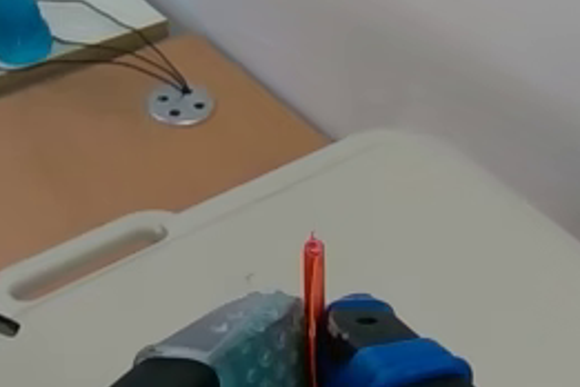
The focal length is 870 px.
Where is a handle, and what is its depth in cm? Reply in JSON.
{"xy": [121, 239], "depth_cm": 56.0}
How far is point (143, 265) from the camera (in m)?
0.538
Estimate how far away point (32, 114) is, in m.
0.952
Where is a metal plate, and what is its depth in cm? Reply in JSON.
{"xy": [170, 105], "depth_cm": 99.0}
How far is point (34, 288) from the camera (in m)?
0.526
